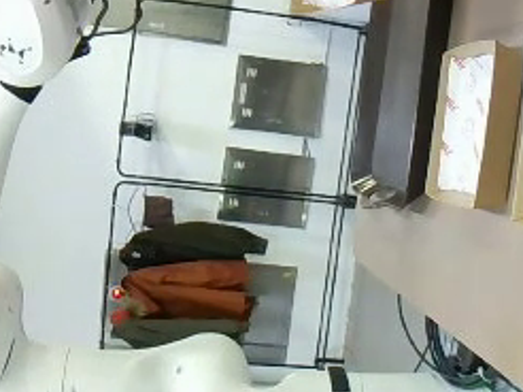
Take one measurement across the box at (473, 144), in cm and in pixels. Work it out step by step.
Actual span ≈ 14.6 cm
Endpoints: (465, 205), (487, 42)
Apparent span = √((487 - 465)² + (205 - 42)²) = 164 px
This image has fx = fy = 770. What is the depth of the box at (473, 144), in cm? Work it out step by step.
Distance from the camera = focal length · actual span / apparent span = 770 · 14.6 / 164 = 68.5 cm
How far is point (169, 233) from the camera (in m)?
4.13
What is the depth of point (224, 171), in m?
4.35
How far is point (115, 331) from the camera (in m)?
4.11
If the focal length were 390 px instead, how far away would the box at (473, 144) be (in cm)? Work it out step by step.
Distance from the camera = focal length · actual span / apparent span = 390 · 14.6 / 164 = 34.7 cm
